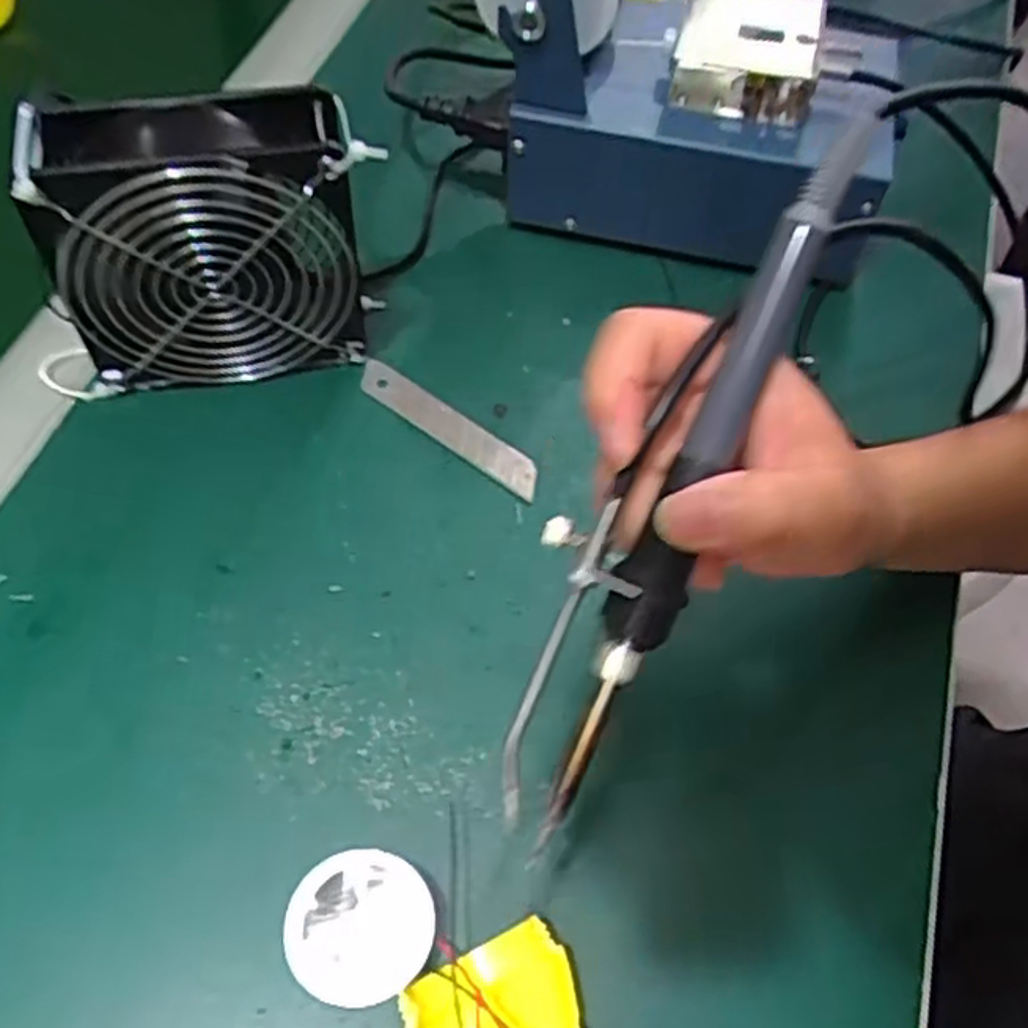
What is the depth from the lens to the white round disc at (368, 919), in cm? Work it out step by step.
Edge pixels: (359, 848), (359, 1009)
Real size parallel to the image plane: about 5.3 cm
Size in pixels = 1009 - 848 = 161 px
Focal length: about 940 px
Distance = focal length * real size / size in pixels = 940 * 5.3 / 161 = 30.9 cm
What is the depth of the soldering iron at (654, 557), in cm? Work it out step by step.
Edge pixels: (831, 149), (548, 836)
Real size parallel to the image plane: about 20.2 cm
Size in pixels = sqrt((831 - 548)^2 + (836 - 149)^2) = 743 px
Distance = focal length * real size / size in pixels = 940 * 20.2 / 743 = 25.6 cm
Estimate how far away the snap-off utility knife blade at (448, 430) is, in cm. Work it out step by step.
Edge pixels: (363, 368), (536, 486)
Real size parallel to the image plane: about 9.7 cm
Size in pixels = sqrt((536 - 363)^2 + (486 - 368)^2) = 209 px
Distance = focal length * real size / size in pixels = 940 * 9.7 / 209 = 43.6 cm
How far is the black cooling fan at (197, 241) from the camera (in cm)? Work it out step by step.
Edge pixels: (11, 158), (385, 158)
Real size parallel to the image plane: about 16.1 cm
Size in pixels = 385 - 11 = 374 px
Distance = focal length * real size / size in pixels = 940 * 16.1 / 374 = 40.5 cm
